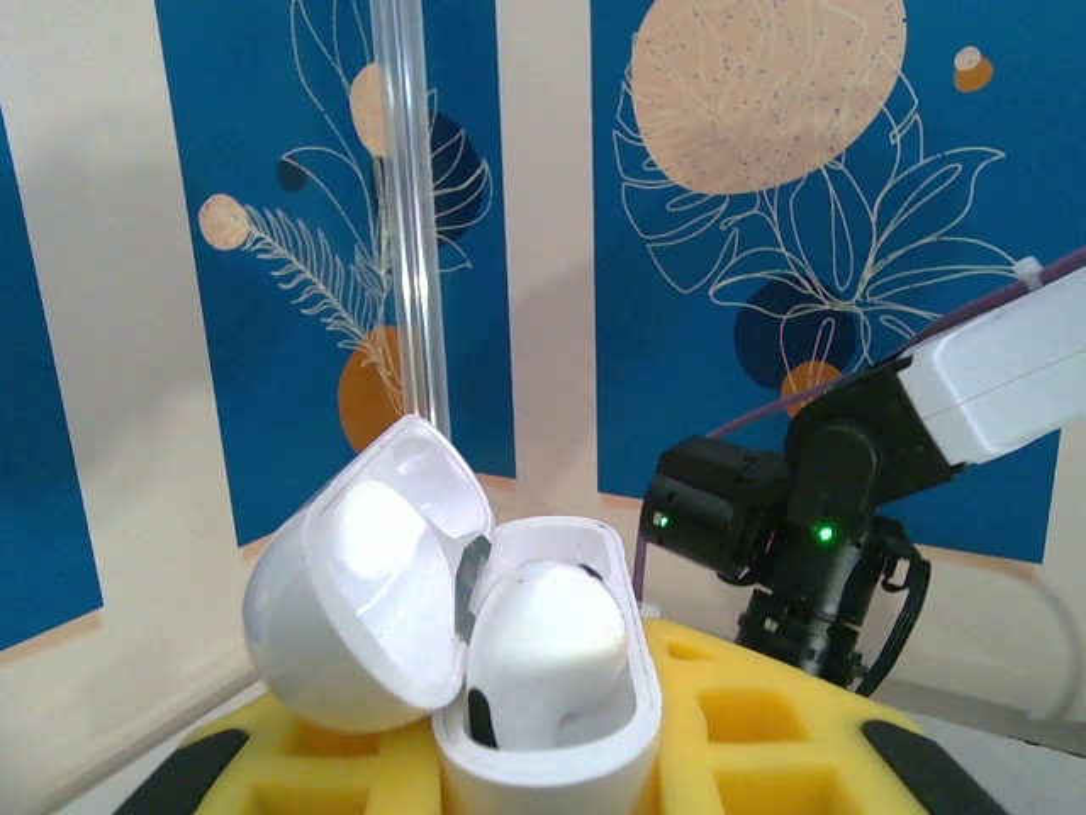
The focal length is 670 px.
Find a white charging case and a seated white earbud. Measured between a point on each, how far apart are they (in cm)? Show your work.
White charging case: at (363, 593), depth ≈ 6.1 cm
Seated white earbud: at (548, 646), depth ≈ 6.1 cm
Gap across the image ≈ 1.8 cm
Depth gap = 6.1 − 6.1 = 0.0 cm
Straight-line distance = √(gap across the image² + depth gap²) = √(1.8² + 0.0²) = 1.8 cm
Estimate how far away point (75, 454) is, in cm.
51.6
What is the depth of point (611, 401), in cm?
73.5
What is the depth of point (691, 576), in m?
0.727
